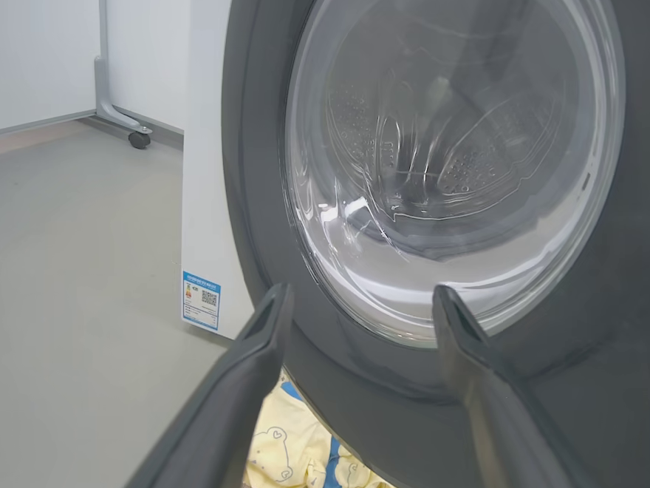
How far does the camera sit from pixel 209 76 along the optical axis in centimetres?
43.2

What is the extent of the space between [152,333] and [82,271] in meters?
0.23

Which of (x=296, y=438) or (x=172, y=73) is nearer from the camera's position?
(x=296, y=438)

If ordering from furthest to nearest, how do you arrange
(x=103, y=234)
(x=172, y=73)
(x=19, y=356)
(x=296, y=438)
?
(x=172, y=73) > (x=103, y=234) > (x=19, y=356) > (x=296, y=438)

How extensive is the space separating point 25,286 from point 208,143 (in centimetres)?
50.7

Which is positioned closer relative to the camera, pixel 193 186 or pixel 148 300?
pixel 193 186

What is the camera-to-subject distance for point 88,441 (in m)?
0.50

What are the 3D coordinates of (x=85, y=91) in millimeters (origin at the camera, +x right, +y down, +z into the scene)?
(-746, -475, 1200)

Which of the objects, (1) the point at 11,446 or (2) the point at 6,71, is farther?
(2) the point at 6,71

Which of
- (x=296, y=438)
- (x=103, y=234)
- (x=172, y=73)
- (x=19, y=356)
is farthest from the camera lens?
(x=172, y=73)

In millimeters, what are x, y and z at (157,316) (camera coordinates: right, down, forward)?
(-315, 139, 700)

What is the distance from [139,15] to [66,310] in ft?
3.02

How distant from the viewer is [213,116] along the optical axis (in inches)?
17.92

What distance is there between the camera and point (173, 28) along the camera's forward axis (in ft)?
3.68

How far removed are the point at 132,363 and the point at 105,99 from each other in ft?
3.39

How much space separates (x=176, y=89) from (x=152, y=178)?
0.31 m

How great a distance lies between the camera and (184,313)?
2.150 ft

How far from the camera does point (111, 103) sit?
1.30m

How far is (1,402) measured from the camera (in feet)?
1.69

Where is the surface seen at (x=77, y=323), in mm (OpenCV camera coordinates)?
(-431, 140, 652)

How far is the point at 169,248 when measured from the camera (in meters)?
0.87

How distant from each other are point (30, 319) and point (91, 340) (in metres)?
0.11

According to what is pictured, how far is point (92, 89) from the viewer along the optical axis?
122.5 centimetres
